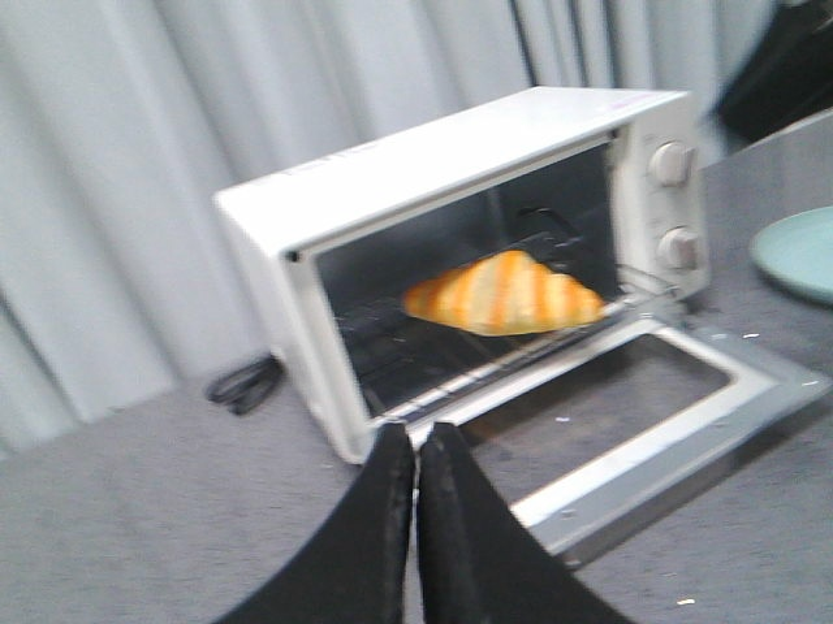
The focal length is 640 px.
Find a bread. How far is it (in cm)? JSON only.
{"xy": [504, 293], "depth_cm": 48.0}
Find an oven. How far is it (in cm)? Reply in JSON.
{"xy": [579, 178], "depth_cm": 56.1}
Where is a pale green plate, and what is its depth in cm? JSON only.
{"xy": [790, 250], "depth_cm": 63.1}
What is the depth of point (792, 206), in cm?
72.9
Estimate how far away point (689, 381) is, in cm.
49.8
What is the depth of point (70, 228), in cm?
61.0
